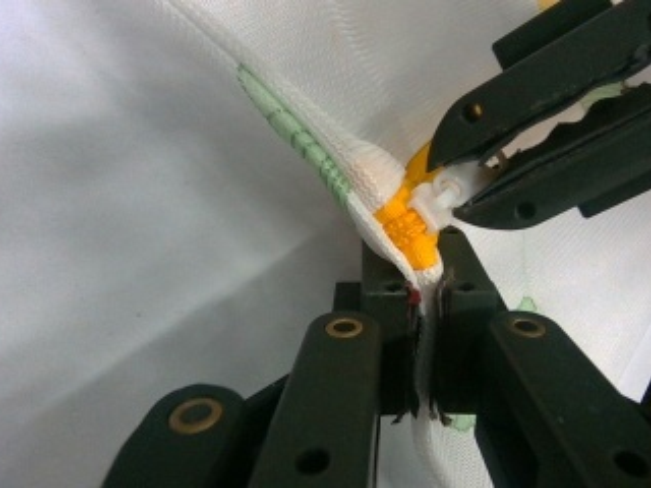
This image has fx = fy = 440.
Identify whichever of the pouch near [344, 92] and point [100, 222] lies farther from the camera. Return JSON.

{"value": "pouch near [344, 92]"}

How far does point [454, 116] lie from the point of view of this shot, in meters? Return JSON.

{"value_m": 0.096}

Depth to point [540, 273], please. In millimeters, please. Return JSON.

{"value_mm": 171}

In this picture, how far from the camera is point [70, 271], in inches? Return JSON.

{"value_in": 4.7}

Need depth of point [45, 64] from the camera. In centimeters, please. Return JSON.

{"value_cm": 12.1}

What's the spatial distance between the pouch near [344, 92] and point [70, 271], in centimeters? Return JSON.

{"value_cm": 9.8}

